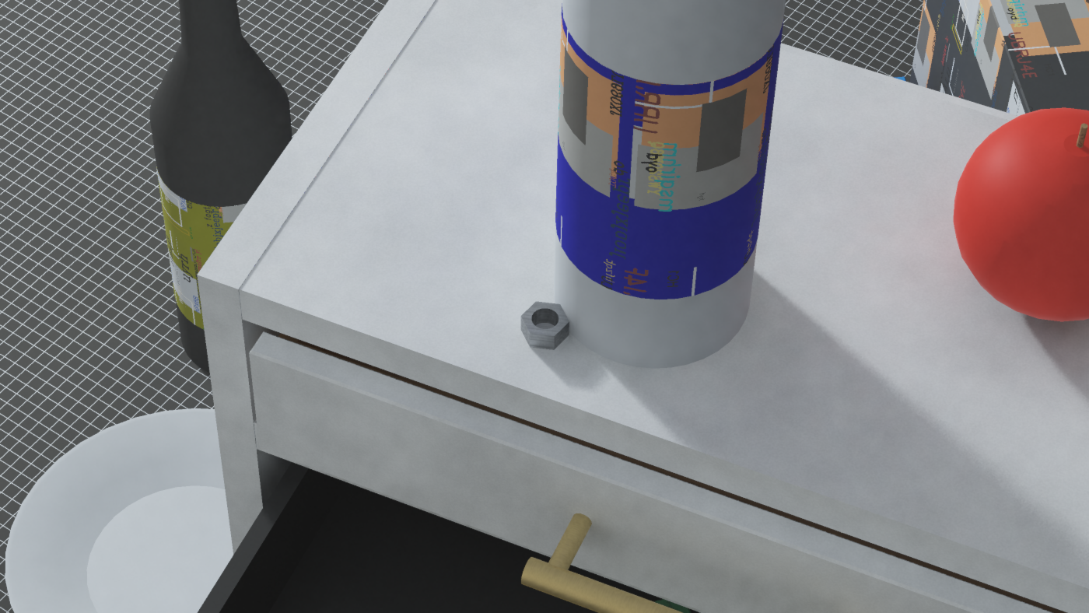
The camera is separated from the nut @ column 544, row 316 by 3.2 ft.
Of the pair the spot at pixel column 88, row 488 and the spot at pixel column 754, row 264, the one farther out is the spot at pixel column 88, row 488.
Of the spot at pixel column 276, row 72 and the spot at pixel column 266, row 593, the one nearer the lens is the spot at pixel column 266, row 593.
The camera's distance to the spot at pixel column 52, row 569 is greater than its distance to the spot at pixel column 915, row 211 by 1.3 ft.
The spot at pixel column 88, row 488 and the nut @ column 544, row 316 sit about 1.8 ft from each other.
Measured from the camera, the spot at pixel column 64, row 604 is 4.6 ft away.
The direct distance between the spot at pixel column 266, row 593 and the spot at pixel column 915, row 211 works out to 1.0 ft.
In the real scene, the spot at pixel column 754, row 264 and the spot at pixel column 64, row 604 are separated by 1.9 ft, point to point.
